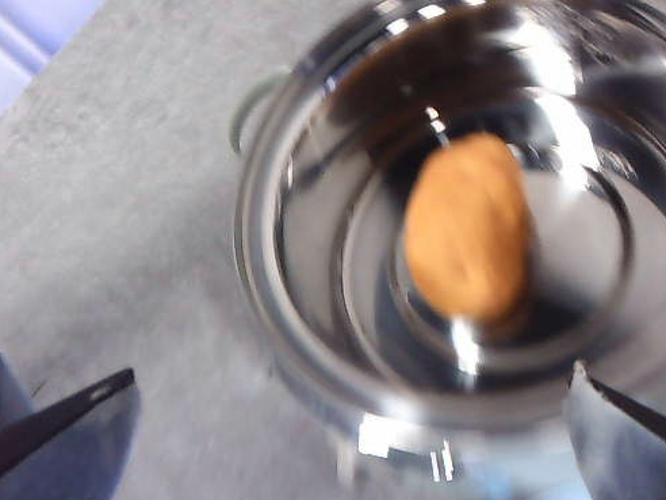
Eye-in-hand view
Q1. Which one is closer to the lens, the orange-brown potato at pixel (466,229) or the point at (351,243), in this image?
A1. It's the orange-brown potato at pixel (466,229).

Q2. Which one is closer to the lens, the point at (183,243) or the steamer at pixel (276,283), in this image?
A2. It's the steamer at pixel (276,283).

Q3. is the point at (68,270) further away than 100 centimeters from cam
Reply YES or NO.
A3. NO

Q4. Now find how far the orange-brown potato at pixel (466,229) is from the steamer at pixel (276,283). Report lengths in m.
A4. Roughly 0.09 meters in a straight line.

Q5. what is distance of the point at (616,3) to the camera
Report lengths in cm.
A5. 27 centimeters or so.

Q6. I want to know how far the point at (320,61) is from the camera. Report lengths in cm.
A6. I'd estimate 32 centimeters.

